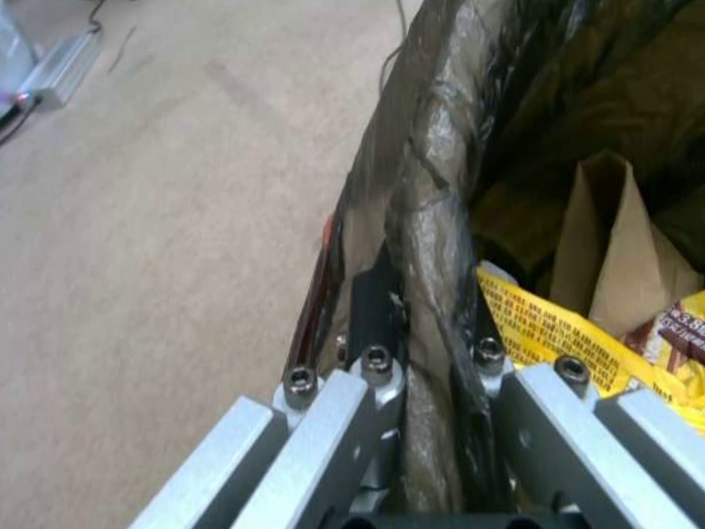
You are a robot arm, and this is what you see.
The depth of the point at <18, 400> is 25.4 in.
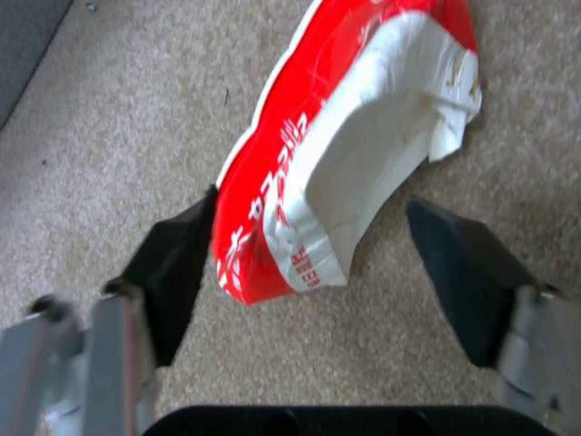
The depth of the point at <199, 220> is 4.3 in.
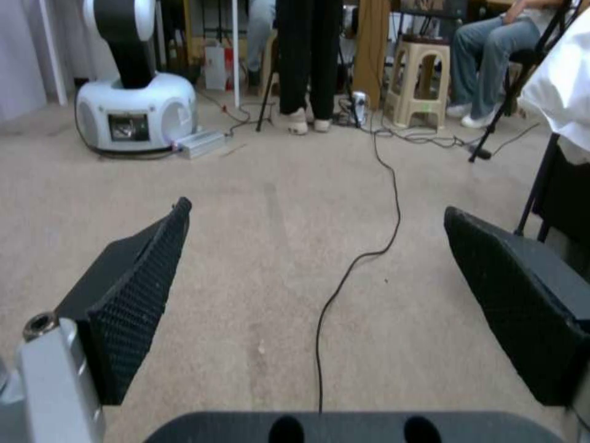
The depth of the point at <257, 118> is 82.4 in.
